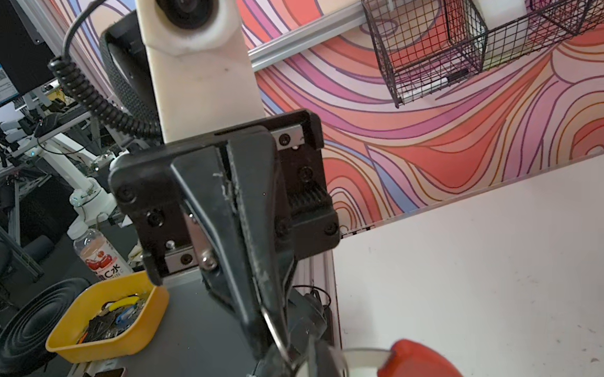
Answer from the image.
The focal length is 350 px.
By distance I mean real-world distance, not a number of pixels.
how far the spot at [226, 29] from the spot at [380, 154]
A rough figure will do. Use a full sentence.
Between the spot at [226, 29] and the spot at [380, 154], the distance is 62 cm.
What is the distance between the camera and the spot at [532, 360]? A rough figure will do. Use a full sentence.
The distance from the camera to the spot at [532, 360] is 45 cm.
Distance of the spot at [380, 154] from the lens? A rough figure will do. Use a full sentence.
Along the camera's viewing axis, the spot at [380, 154] is 72 cm out.
